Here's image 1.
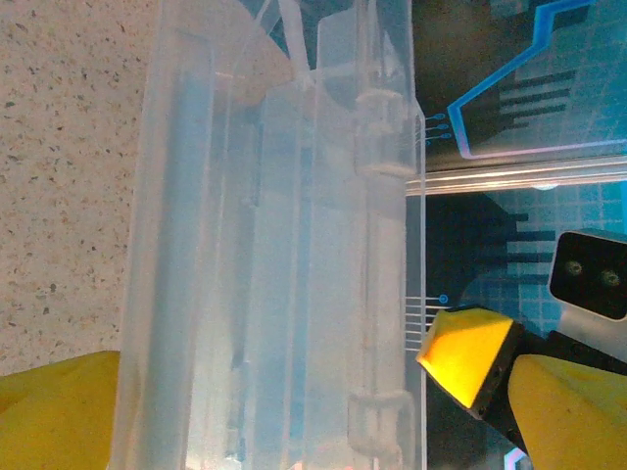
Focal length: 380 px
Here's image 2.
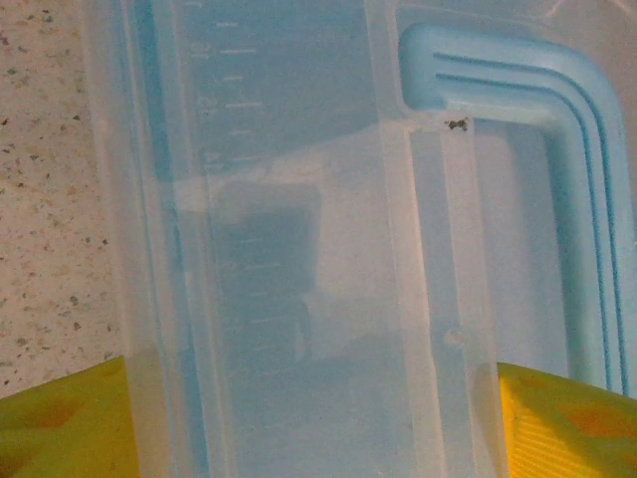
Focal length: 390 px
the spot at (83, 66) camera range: 18 centimetres
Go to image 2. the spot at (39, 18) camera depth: 17 centimetres
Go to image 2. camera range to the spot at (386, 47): 15 centimetres
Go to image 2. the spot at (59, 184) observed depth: 17 centimetres
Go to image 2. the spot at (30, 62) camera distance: 17 centimetres
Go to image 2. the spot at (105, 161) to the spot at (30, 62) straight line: 5 centimetres
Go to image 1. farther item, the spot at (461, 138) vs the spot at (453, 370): the spot at (461, 138)
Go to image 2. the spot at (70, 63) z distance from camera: 18 centimetres
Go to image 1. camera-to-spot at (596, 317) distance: 20 centimetres
